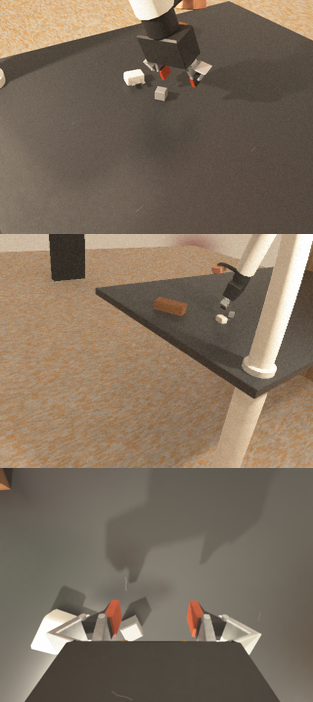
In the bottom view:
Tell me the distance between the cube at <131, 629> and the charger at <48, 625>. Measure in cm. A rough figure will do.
8 centimeters.
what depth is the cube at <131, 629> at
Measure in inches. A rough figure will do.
6 inches.
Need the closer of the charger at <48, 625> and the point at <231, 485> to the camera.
The charger at <48, 625>.
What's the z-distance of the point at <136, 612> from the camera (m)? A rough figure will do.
0.16 meters.
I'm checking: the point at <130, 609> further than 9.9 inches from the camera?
Nope.
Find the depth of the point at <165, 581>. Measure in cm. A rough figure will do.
16 centimeters.
